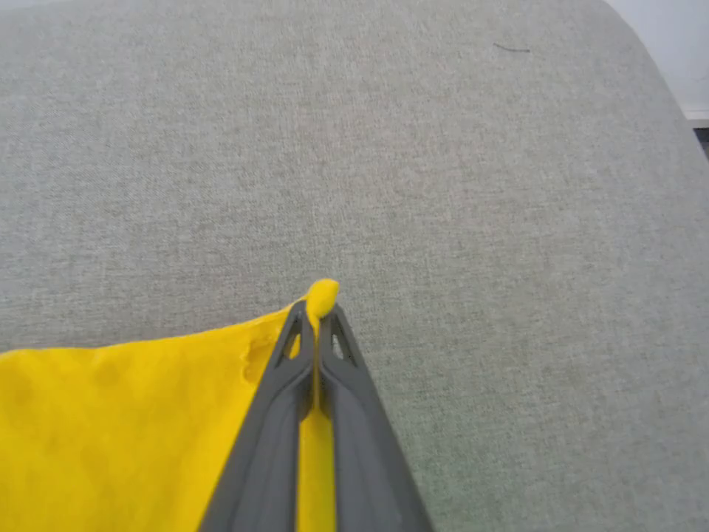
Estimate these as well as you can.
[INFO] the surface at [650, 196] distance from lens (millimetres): 187
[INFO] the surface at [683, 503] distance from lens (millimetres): 143
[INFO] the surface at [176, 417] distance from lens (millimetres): 113
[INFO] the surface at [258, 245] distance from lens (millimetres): 147
